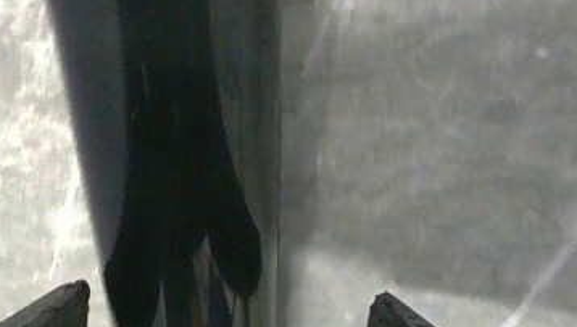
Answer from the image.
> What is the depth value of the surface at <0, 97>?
161 mm.
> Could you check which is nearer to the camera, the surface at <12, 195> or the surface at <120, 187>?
The surface at <120, 187>.
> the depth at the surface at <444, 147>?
142 mm.
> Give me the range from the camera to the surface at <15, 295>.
192 mm.
